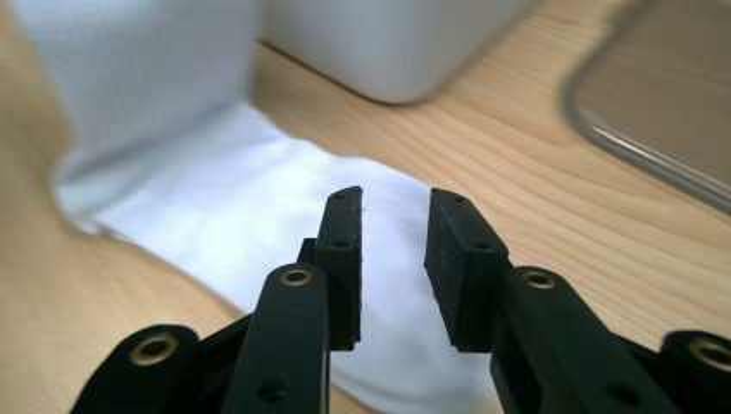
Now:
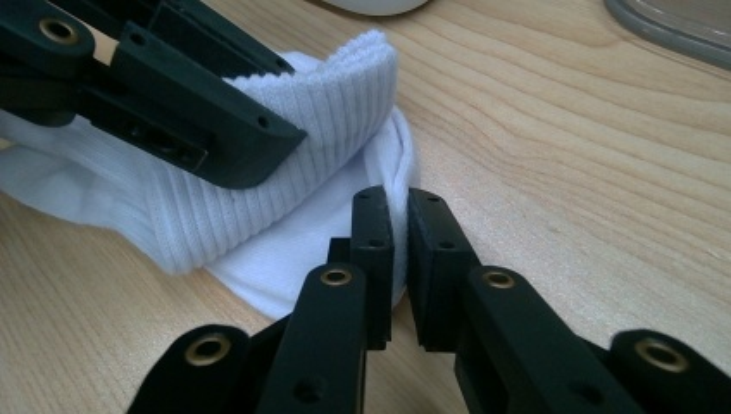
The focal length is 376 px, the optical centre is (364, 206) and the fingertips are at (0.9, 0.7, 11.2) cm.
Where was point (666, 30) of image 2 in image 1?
[601, 136]
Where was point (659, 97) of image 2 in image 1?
[599, 189]
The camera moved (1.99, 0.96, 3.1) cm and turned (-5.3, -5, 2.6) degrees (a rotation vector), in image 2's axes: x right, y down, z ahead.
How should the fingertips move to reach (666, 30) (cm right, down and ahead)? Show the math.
Same point in image 1: (601, 136)
Lens distortion: small
Without the rotation = (601, 136) rotated by (5.3, 5, -2.6) degrees = (652, 81)
Parallax in y = 81 - 30 = 51 px
Pixels from centre = 81 - 206 = -125 px
Depth = (focal length * move down - pixels from centre * move ahead) / parallax = (376 * 0.96 - (-125) * 3.1) / 51 = (360.96 - (-387.5)) / 51 = 748.46 / 51 = 14.7 cm
Right of the camera: about 11.9 cm
Down from the camera: about -7.0 cm
Offset = (right, down, depth) - fingertips = (11.9, -7.0, 14.7) - (0.9, 0.7, 11.2) = (11.0, -7.7, 3.5) cm
Is that point where the fingertips would close? no
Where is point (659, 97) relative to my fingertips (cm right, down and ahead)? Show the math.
Same point in image 1: (599, 189)
Lens distortion: small
Without the rotation = (599, 189) rotated by (5.3, 5, -2.6) degrees = (648, 139)
Parallax in y = 139 - 97 = 42 px
Pixels from centre = 139 - 206 = -67 px
Depth = (focal length * move down - pixels from centre * move ahead) / parallax = (376 * 0.96 - (-67) * 3.1) / 42 = (360.96 - (-207.7)) / 42 = 568.66 / 42 = 13.5 cm
Right of the camera = (x - centre x) * depth / focal length = (659 - 364) * 13.5 / 376 = 10.6 cm
Down from the camera = (y - centre y) * depth / focal length = (97 - 206) * 13.5 / 376 = -3.9 cm
Offset = (right, down, depth) - fingertips = (10.6, -3.9, 13.5) - (0.9, 0.7, 11.2) = (9.7, -4.6, 2.3) cm
Is that point where the fingertips would close? no
